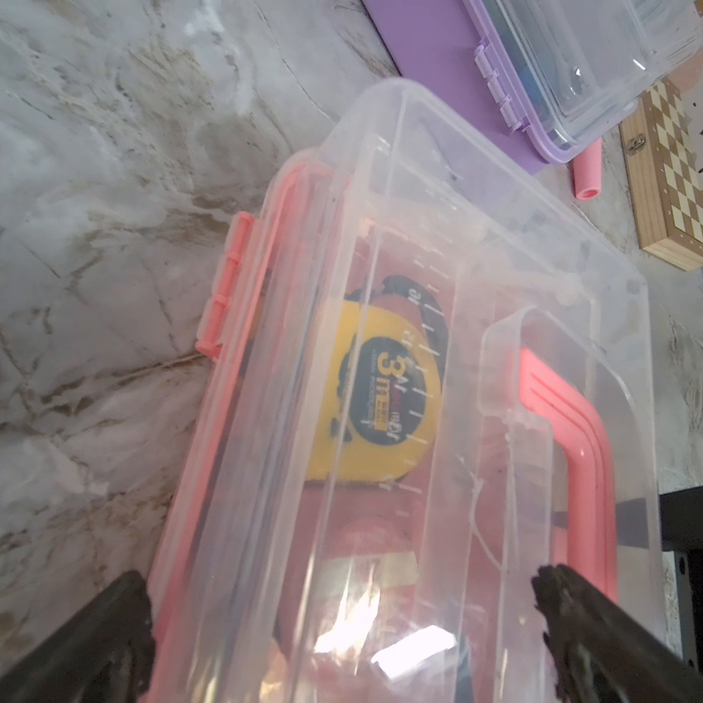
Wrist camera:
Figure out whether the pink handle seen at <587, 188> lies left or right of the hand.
Right.

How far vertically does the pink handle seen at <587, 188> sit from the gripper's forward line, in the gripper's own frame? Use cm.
5.9 centimeters up.

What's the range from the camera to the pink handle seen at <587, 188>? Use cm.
39.0 centimeters.

